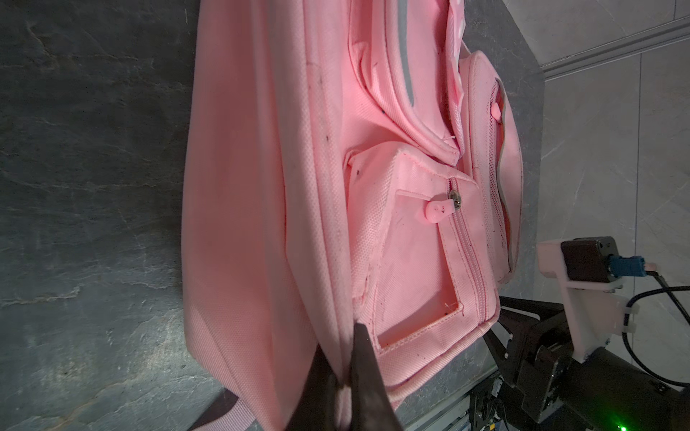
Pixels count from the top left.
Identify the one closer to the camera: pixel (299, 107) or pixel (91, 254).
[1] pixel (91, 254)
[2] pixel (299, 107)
[2]
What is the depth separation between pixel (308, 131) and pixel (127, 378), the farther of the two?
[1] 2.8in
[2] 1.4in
[1]
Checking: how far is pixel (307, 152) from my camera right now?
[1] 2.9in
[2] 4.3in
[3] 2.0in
[1]
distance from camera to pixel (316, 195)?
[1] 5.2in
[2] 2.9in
[2]
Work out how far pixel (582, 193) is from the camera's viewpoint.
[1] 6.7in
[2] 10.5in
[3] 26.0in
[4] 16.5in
[3]
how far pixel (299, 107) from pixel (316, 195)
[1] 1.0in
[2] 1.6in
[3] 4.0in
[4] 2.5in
[1]
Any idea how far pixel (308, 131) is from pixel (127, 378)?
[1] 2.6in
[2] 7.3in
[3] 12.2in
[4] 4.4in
[2]
